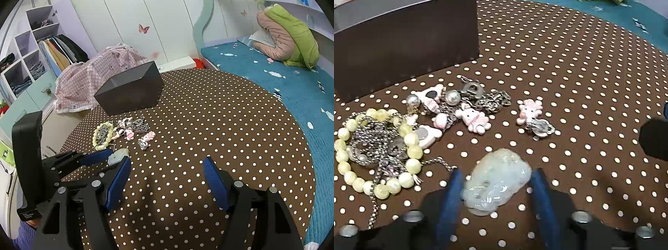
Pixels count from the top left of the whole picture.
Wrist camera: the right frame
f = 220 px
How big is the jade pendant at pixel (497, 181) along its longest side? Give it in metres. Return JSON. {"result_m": 0.043}
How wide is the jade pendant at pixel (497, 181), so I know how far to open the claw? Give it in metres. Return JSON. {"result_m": 0.028}
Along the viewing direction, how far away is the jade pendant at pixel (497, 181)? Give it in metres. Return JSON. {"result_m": 0.121}
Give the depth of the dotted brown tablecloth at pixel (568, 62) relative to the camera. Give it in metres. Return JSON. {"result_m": 0.202}
